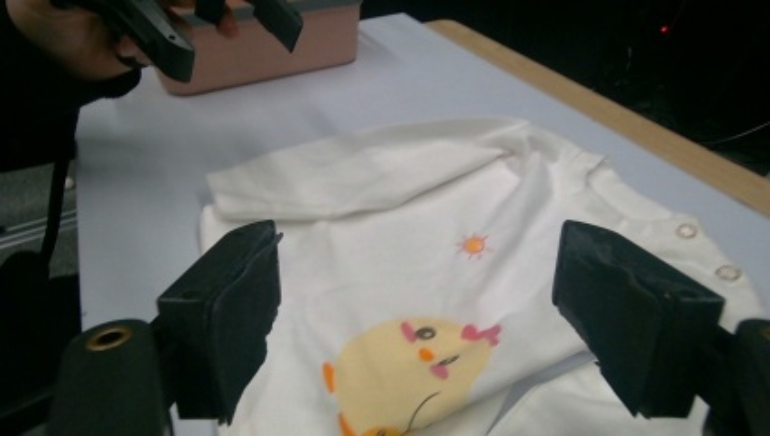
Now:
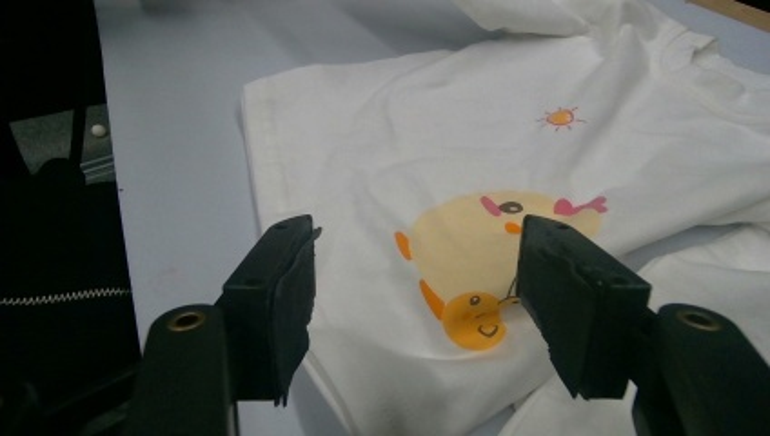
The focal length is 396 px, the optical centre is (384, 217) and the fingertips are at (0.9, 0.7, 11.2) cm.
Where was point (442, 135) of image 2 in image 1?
[374, 259]
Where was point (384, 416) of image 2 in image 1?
out of view
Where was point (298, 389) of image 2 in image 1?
out of view
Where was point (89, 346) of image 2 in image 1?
out of view
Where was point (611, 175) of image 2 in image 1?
[511, 300]
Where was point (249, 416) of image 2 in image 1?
out of view
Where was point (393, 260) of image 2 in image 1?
[318, 393]
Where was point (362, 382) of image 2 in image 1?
out of view
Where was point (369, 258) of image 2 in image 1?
[299, 391]
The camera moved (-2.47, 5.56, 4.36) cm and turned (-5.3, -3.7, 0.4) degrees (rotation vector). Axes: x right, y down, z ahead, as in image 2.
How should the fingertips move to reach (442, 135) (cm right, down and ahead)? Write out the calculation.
In image 1: (374, 259)
Lens distortion: small
With the camera's turn undone = (374, 259) rotated by (5.3, 3.7, -0.4) degrees = (400, 222)
Disparity in y = 222 - 135 = 87 px
Pixels from centre = 222 - 217 = 5 px
Depth = (focal length · move down - pixels from centre · move ahead) / disparity = (396 · 5.56 - 5 · 4.36) / 87 = (2201.76 - 21.8) / 87 = 2179.96 / 87 = 25.1 cm
Right of the camera = (x - centre x) · depth / focal length = (442 - 384) · 25.1 / 396 = 3.7 cm
Down from the camera = (y - centre y) · depth / focal length = (135 - 217) · 25.1 / 396 = -5.2 cm
From the fingertips = (right, down, depth) - fingertips = (3.7, -5.2, 25.1) - (0.9, 0.7, 11.2) = (2.8, -5.9, 13.9) cm
Between the fingers? no
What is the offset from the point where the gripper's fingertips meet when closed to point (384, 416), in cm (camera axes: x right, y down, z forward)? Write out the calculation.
In image 1: out of view, so can't triangulate
Depth ≈ 14.2 cm
Right of the camera = (x - centre x) · depth / focal length = (384 - 384) · 14.2 / 396 = 0.0 cm
Down from the camera = (y - centre y) · depth / focal length = (416 - 217) · 14.2 / 396 = 7.1 cm
From the fingertips = (right, down, depth) - fingertips = (0.0, 7.1, 14.2) - (0.9, 0.7, 11.2) = (-0.9, 6.4, 3.0) cm
Between the fingers? no
